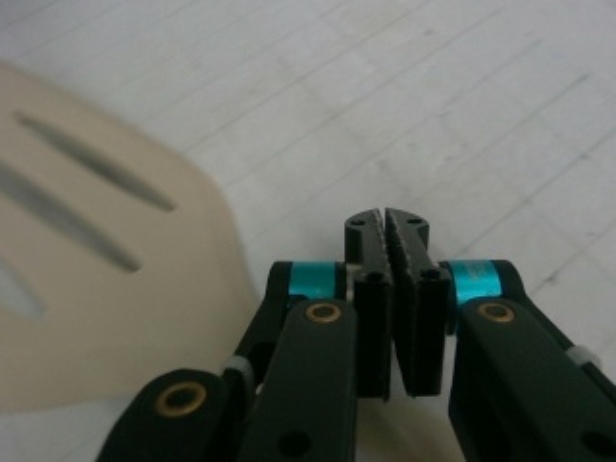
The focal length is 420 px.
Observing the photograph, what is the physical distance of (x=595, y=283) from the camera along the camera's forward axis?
4.03 inches

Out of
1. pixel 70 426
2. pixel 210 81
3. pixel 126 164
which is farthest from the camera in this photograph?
pixel 210 81

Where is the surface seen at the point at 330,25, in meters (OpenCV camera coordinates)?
(0.008, -0.074, 0.151)

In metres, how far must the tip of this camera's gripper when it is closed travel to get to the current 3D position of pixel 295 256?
0.021

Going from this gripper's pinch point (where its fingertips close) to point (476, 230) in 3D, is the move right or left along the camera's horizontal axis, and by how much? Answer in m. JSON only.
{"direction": "right", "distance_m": 0.030}

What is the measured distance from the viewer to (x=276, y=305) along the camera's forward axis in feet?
0.249

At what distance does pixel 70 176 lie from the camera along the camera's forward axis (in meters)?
0.126

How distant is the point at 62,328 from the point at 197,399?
0.211 feet

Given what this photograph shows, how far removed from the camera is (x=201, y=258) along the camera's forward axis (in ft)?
0.345

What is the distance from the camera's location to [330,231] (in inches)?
4.67

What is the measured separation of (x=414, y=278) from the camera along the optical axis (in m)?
0.071

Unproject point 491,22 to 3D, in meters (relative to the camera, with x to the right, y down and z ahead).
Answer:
(0.065, -0.073, 0.142)

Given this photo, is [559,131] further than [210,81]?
No

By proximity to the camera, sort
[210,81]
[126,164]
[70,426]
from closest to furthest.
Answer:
[70,426] < [126,164] < [210,81]

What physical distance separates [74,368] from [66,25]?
137mm

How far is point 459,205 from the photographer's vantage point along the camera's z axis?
0.116 m

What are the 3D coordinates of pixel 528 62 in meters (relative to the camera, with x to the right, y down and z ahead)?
(0.073, -0.056, 0.133)

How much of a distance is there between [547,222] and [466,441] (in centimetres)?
7.0

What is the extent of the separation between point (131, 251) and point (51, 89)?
0.090 m

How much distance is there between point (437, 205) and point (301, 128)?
0.050 m

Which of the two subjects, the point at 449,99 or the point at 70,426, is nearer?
the point at 70,426

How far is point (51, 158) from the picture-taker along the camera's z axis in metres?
0.134

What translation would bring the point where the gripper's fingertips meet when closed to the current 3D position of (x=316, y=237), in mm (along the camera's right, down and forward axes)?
(-14, -5, 7)

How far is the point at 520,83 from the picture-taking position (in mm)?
130

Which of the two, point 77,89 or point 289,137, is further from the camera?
point 77,89

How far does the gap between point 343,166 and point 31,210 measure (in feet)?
0.309

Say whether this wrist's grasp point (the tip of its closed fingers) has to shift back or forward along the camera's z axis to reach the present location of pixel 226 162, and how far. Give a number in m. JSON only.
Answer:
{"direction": "forward", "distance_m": 0.021}
